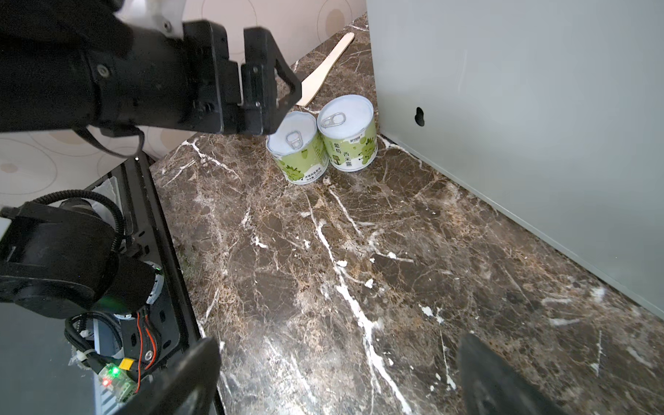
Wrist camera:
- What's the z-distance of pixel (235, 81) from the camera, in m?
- Depth: 0.177 metres.
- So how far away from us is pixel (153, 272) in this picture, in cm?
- 32.8 centimetres or so.
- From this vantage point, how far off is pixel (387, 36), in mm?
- 240 millimetres.
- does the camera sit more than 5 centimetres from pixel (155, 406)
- Yes.
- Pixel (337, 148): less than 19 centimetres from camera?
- No.
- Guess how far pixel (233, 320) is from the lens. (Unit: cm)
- Roughly 29.4 centimetres.
